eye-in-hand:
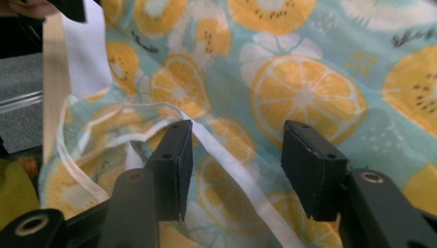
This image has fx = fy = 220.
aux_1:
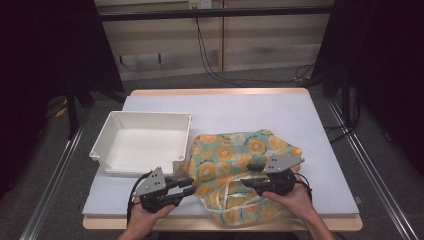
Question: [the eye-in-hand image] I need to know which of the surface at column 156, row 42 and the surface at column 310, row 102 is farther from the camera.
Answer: surface at column 156, row 42

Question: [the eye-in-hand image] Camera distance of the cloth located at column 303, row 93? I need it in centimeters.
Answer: 11.1

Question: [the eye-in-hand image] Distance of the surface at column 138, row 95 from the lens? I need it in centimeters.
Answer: 16.8

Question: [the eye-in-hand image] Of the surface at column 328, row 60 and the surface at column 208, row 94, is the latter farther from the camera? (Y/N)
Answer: Y

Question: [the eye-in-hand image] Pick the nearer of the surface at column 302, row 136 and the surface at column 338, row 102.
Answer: surface at column 302, row 136

